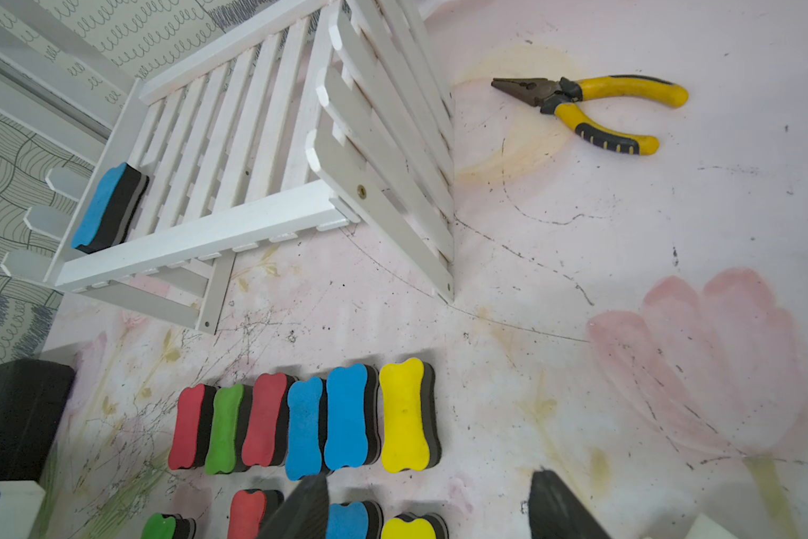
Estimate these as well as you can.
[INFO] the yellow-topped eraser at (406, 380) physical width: 36 millimeters.
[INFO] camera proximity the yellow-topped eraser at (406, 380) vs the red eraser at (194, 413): The yellow-topped eraser.
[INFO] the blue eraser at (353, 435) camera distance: 264 millimeters.
